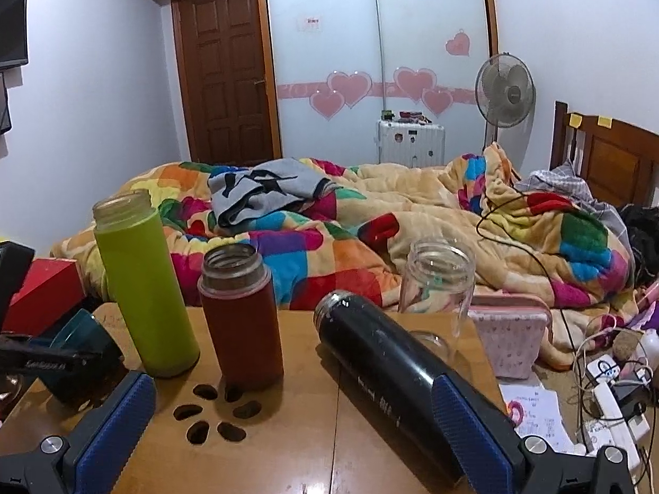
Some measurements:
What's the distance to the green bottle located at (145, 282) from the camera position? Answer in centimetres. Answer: 26 cm
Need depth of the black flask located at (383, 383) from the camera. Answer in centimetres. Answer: 23 cm
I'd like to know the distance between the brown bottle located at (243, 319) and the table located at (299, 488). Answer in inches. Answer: 5 in
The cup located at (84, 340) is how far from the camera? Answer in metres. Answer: 0.27 m
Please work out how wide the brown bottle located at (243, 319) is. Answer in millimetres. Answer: 58 mm
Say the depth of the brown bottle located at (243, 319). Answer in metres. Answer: 0.25 m
